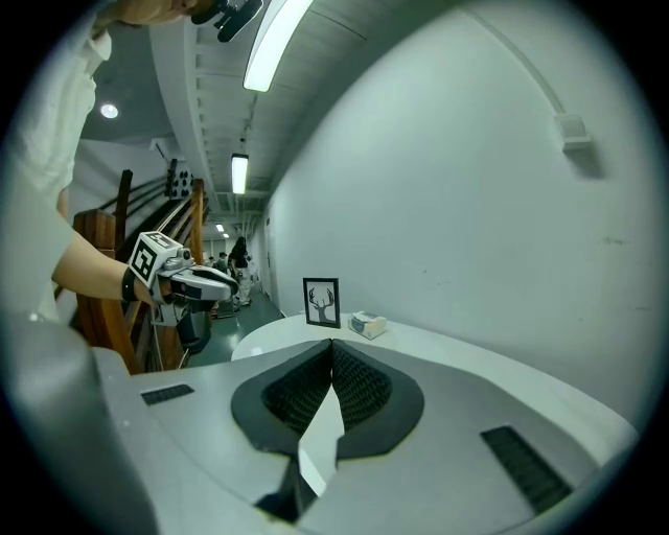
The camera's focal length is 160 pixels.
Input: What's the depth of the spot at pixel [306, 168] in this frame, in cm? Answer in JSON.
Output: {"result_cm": 133}
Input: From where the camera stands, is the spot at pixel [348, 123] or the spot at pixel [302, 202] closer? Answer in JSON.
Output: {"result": "spot at pixel [348, 123]"}
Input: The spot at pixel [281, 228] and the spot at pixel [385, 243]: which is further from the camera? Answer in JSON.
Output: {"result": "spot at pixel [281, 228]"}
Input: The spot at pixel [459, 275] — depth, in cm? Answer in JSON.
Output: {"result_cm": 42}
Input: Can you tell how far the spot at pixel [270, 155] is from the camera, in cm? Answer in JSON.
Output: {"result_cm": 201}
